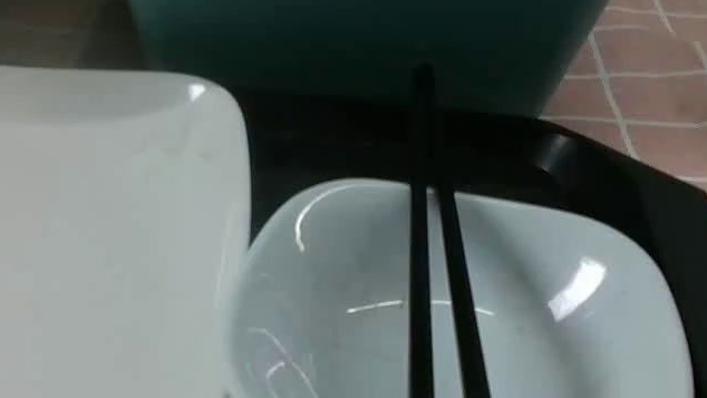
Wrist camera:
what is distance of point <454, 79> to the camera
Roughly is fine.
Roughly 18 inches.

Find the distance between the chopsticks at <417, 306> and the camera. Roughly is fine.
Roughly 13 inches.

Which is farther away in this picture, point <232, 87> or point <558, 273>?
Point <232, 87>.

distance from camera to point <550, 61>? Roughly is fine.
Roughly 17 inches.

